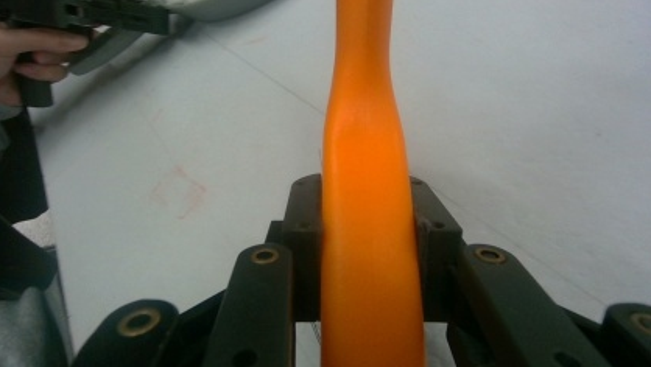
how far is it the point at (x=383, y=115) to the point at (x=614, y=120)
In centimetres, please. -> 12.1
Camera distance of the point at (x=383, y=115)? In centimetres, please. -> 9.2
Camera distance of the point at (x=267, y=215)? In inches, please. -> 7.4
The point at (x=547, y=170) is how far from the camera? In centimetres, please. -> 14.5
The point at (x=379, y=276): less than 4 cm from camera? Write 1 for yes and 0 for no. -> 0
